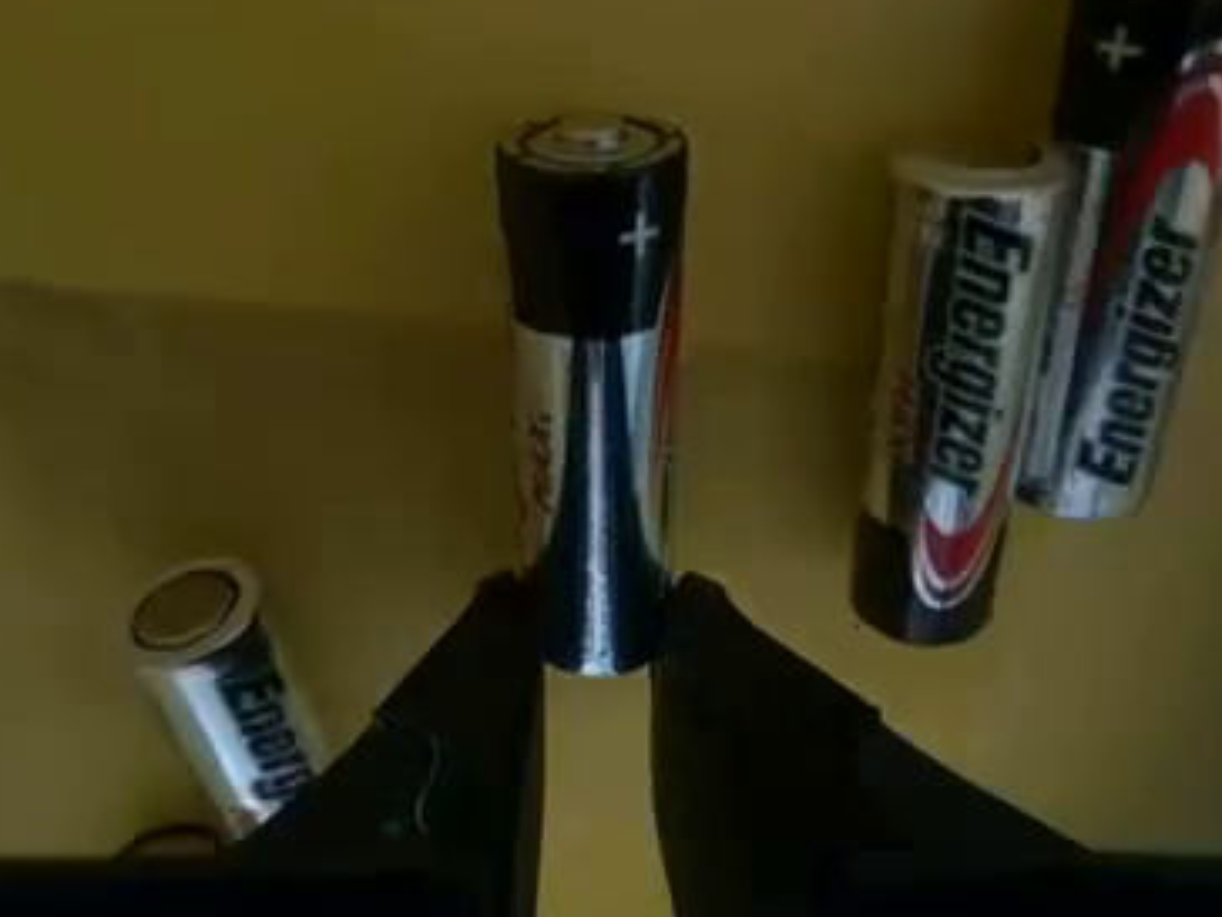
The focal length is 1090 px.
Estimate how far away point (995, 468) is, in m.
0.094
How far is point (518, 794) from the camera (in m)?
0.064
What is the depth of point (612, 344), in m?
0.083
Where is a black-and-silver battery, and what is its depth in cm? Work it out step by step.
Pixel: (203, 643)
Edges: (167, 718), (285, 670)
Size in the image = √((285 - 167)² + (718 - 670)²) = 127 px
True size ≈ 1.1 cm
Depth = focal length · true size / size in the image = 1090 · 1.1 / 127 = 9.4 cm
